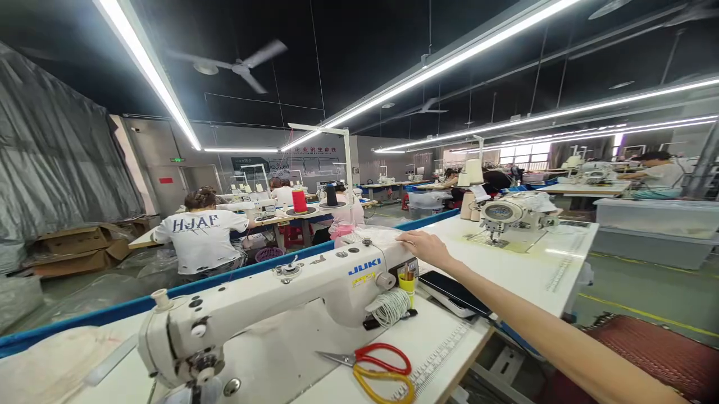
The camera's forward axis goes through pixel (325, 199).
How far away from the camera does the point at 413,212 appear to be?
368.4 cm

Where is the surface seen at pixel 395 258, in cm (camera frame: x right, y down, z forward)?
(17.1, 19.1, 43.1)

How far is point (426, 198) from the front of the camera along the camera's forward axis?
3.33 m

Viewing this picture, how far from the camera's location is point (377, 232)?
50.3 centimetres

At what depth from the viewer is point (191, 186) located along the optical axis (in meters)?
6.34

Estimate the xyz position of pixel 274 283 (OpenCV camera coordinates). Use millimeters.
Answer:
(-88, 193, 302)

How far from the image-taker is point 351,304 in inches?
14.91

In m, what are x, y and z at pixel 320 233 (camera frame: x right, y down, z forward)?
(-0.056, 0.508, 1.959)

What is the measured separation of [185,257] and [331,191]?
0.99 m

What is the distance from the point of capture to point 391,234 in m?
0.48

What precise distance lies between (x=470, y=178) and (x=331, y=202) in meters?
1.06

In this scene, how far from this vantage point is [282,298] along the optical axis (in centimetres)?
30.0

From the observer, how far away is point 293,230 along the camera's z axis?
111.95 inches

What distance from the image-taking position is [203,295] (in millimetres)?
281
